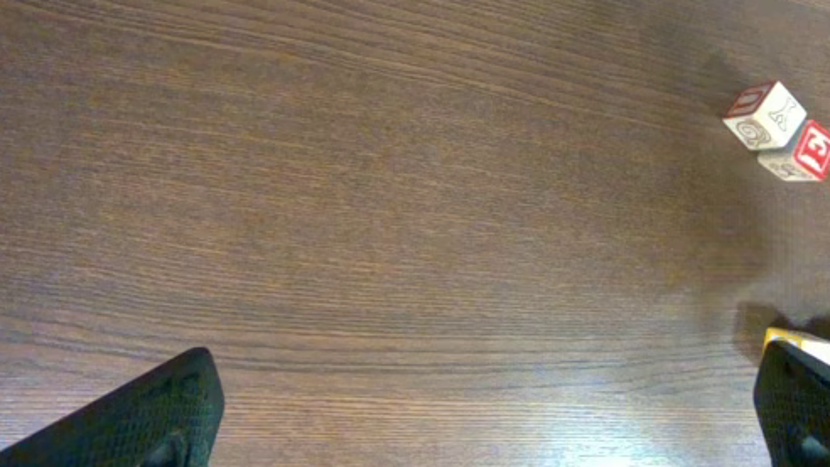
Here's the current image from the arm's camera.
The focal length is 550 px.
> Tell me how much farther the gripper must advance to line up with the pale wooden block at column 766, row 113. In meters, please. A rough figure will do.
0.25
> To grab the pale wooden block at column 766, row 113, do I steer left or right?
right
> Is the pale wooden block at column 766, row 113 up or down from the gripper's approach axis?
down
